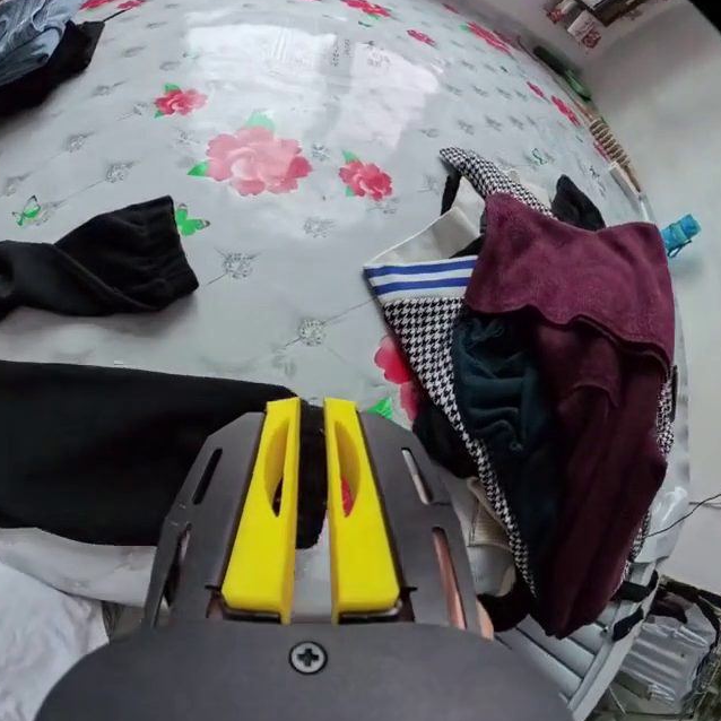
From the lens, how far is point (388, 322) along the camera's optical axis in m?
0.427

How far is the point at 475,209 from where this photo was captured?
457 mm

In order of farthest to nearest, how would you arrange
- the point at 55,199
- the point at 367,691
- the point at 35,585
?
the point at 55,199, the point at 35,585, the point at 367,691

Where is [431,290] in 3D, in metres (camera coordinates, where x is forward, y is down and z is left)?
(0.415, -0.091, -0.093)

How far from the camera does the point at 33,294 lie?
0.234 meters

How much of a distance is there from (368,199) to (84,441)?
19.61 inches

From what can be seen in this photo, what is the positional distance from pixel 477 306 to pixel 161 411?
1.349 ft

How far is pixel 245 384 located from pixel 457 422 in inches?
9.89

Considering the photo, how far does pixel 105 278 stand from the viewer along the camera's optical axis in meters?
0.285

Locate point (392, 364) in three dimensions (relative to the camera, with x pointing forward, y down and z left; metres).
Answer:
(0.418, 0.004, -0.042)

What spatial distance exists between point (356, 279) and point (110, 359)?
1.059 feet

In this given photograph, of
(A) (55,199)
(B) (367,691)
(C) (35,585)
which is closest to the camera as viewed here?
(B) (367,691)

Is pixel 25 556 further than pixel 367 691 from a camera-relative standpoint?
Yes

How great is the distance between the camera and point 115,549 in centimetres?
24.7

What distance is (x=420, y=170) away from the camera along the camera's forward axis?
1.657ft

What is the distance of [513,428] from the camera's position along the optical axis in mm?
358

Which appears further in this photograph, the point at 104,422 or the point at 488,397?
the point at 488,397

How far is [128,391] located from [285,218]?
0.293 meters

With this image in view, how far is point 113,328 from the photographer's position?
0.295 meters

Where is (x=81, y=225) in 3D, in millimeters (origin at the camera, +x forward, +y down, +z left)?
(270, -182, 319)

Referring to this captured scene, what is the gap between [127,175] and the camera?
32.8 cm

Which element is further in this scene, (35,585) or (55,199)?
(55,199)

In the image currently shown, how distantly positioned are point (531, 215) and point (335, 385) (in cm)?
41.2
